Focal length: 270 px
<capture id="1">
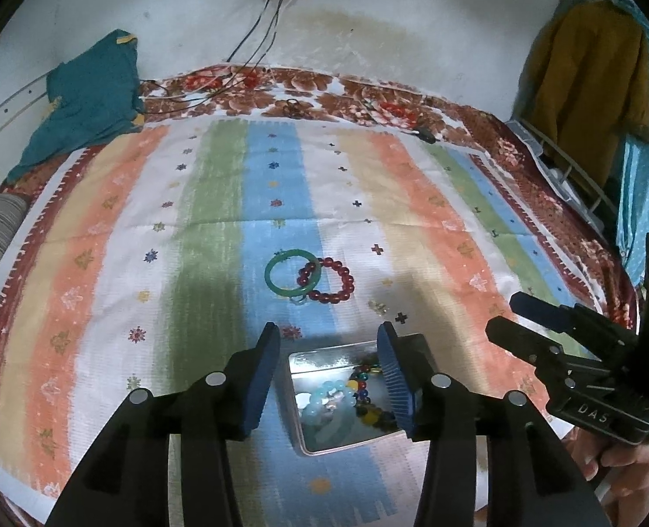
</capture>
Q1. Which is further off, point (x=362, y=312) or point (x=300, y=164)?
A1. point (x=300, y=164)

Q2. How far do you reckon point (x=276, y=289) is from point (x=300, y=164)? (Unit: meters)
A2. 0.301

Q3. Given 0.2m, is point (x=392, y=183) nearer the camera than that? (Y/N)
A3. N

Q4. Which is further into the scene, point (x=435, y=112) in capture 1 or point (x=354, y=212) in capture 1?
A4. point (x=435, y=112) in capture 1

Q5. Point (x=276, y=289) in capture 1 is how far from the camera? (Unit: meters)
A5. 0.335

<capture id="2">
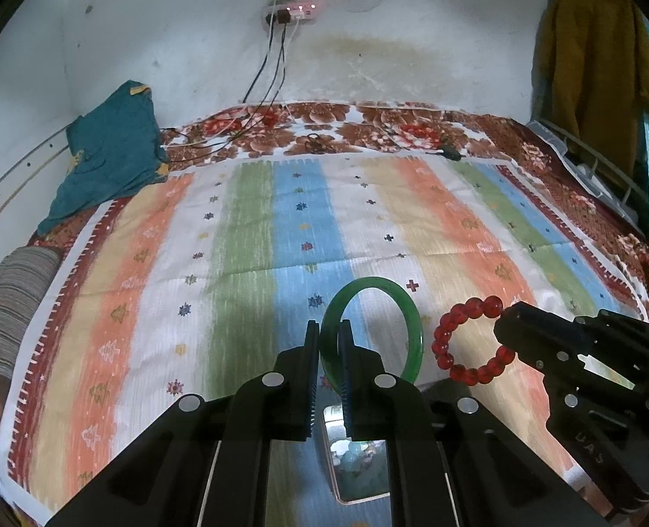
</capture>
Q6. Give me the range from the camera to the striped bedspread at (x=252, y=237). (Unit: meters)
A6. 0.460

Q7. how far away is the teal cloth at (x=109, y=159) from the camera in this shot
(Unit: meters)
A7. 0.581

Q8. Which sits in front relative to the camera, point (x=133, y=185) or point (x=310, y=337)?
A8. point (x=310, y=337)

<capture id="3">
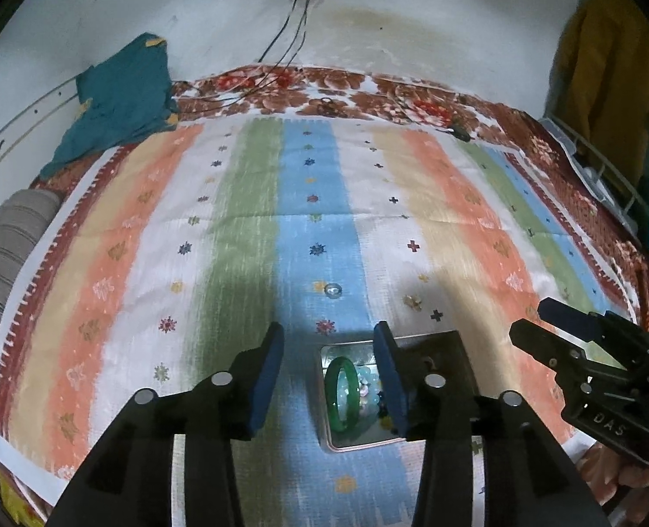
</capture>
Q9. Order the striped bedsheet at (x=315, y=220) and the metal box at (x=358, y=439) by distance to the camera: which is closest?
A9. metal box

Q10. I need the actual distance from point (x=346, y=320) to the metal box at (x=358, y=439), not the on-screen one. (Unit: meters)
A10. 0.138

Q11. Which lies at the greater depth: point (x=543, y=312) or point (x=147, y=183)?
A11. point (x=147, y=183)

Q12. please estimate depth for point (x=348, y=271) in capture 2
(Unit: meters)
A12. 0.402

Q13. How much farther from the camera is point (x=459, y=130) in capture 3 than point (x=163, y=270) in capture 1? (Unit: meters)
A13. 0.423

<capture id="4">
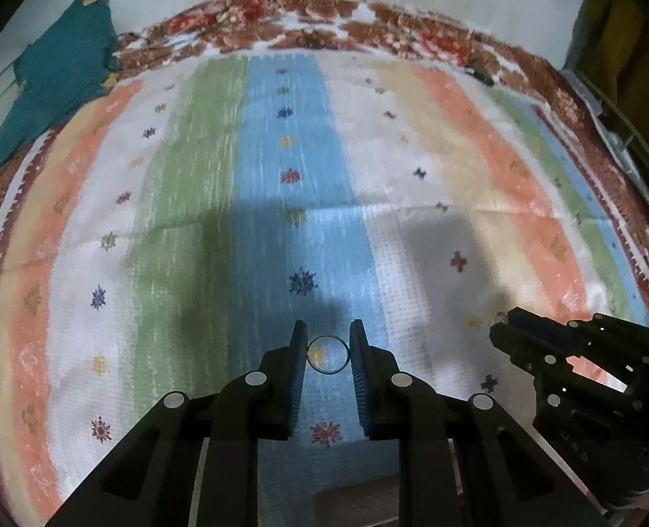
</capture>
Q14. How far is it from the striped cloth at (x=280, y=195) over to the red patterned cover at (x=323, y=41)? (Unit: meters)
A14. 0.462

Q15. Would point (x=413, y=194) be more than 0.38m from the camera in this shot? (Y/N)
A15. N

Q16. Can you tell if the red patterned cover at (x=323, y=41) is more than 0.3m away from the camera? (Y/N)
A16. Y

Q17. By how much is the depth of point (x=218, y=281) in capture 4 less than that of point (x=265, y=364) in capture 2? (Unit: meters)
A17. 0.094

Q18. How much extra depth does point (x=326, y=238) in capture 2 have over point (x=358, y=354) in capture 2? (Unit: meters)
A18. 0.365

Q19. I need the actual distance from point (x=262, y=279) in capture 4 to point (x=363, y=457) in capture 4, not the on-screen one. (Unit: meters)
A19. 0.159

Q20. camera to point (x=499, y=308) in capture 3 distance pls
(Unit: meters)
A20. 0.334

